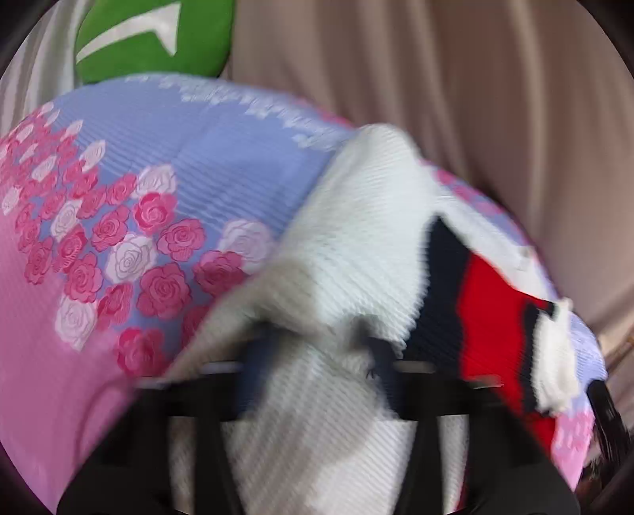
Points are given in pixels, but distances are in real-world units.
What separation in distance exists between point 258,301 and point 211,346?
3.1 centimetres

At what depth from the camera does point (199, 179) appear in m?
0.16

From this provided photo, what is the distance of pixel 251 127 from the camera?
0.20 m

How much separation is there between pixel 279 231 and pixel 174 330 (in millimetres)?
95

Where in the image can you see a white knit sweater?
(356, 237)

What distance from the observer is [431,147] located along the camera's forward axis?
32.4 centimetres

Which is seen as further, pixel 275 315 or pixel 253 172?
pixel 253 172

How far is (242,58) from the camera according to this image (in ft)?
0.95

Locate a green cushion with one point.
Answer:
(150, 40)

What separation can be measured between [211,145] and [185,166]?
32 millimetres

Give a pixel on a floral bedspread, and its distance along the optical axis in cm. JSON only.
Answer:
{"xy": [237, 158], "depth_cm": 18.1}

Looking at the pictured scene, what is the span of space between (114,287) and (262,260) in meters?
0.10

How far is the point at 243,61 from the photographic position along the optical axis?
29.5 cm

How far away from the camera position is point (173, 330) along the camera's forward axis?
113 millimetres

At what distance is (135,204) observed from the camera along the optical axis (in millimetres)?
135

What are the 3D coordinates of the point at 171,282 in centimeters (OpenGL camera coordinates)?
(-8.4, -1.4, -12.4)

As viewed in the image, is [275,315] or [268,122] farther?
[268,122]

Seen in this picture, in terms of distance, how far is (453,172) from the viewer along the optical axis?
34.2 centimetres

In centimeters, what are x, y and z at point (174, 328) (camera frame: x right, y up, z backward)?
(-7.7, -3.8, -11.3)

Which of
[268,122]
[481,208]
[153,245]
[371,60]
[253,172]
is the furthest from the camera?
[481,208]
